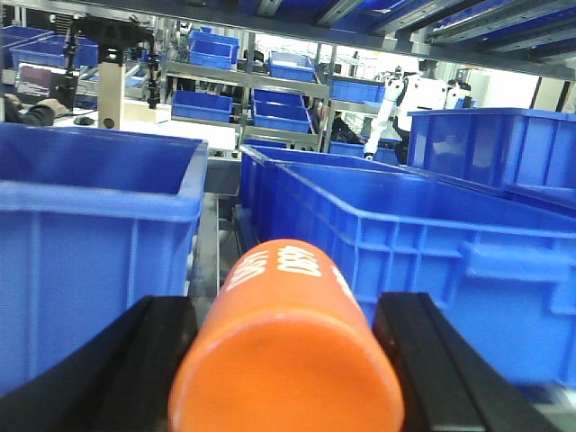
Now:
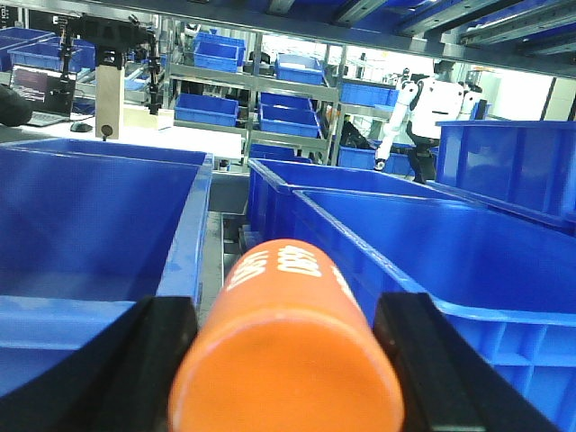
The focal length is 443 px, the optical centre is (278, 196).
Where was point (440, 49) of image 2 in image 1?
[409, 47]
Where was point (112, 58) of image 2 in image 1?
[113, 56]
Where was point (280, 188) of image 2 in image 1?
[265, 163]
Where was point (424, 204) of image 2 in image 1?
[386, 177]
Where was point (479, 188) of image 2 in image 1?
[441, 169]
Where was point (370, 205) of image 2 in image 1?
[340, 177]
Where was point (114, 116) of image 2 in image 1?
[116, 110]
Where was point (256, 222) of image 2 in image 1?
[246, 200]
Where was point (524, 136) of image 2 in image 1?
[475, 122]
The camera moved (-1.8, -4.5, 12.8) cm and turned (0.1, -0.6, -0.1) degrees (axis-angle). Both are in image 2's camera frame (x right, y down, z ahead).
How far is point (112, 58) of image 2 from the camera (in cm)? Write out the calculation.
In image 1: (113, 56)
Lens distortion: small
Without the rotation = (113, 56) rotated by (-0.1, 0.6, 0.1) degrees = (119, 57)
Parallax in x = 119 - 112 = 7 px, too small to triangulate
Depth: about 162.2 cm
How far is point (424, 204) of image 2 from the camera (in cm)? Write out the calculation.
In image 1: (386, 177)
Lens distortion: small
Without the rotation = (386, 177) rotated by (-0.1, 0.6, 0.1) degrees = (391, 178)
Parallax in x = 391 - 424 = -33 px
Pixels from centre = 391 - 278 = 113 px
Depth = (focal length * move right - pixels from centre * move ahead) / parallax = (443 * (-1.8) - 113 * 12.8) / (-33) = (-797.4 - 1446.4) / (-33) = -2243.8 / (-33) = 68.0 cm
